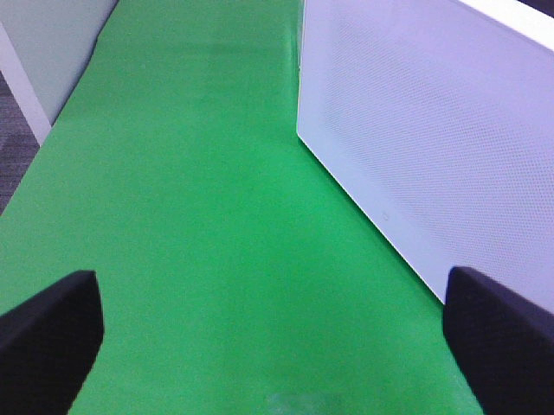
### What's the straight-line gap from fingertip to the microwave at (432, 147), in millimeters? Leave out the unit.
240

